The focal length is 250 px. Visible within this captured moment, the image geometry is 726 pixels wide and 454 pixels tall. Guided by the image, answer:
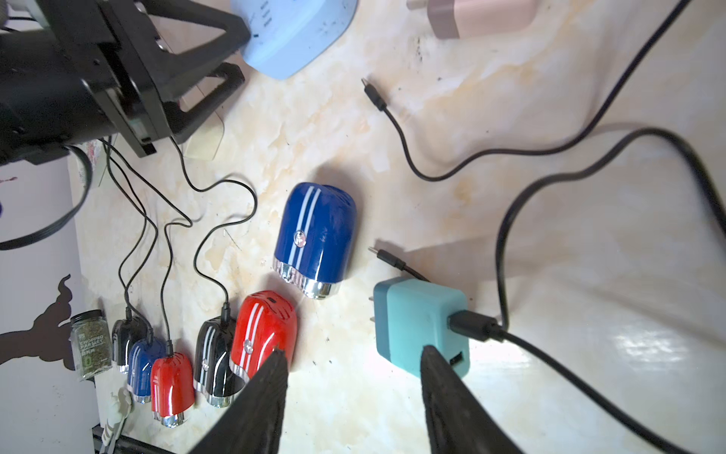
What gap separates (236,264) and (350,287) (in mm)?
140

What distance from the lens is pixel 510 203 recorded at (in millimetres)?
134

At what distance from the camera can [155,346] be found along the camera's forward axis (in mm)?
348

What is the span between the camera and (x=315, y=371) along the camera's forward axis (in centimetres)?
21.0

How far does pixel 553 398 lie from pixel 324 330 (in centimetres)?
14.5

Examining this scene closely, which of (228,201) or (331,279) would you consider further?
(228,201)

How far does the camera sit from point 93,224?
1.716 ft

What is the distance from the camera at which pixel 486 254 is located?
0.141 meters

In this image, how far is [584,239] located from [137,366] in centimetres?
47.8

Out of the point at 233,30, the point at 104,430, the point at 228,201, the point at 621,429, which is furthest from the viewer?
the point at 104,430

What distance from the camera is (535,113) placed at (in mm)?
127

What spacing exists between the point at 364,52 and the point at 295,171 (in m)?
0.098

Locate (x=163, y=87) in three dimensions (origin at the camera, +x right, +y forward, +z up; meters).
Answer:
(-0.112, 0.150, 0.072)

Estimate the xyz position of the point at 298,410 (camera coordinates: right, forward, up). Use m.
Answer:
(-0.048, 0.223, -0.157)

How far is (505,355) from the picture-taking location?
0.137 meters

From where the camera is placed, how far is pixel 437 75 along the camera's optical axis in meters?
0.152

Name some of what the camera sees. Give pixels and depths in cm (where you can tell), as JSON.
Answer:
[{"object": "black shaver", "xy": [214, 354], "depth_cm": 23.5}, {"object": "blue shaver", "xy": [320, 235], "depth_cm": 16.3}, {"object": "thin cord", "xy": [196, 267]}, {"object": "teal charger", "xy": [420, 322], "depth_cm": 13.0}, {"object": "red shaver", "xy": [263, 330], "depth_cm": 19.7}]

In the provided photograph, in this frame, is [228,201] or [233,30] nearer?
[233,30]
